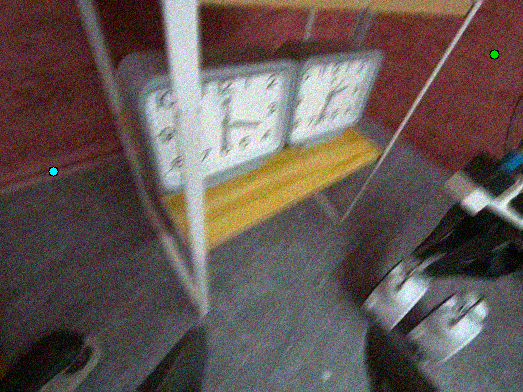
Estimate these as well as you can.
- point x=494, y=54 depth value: 0.522 m
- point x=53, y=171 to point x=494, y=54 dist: 0.946 m
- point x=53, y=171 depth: 0.462 m
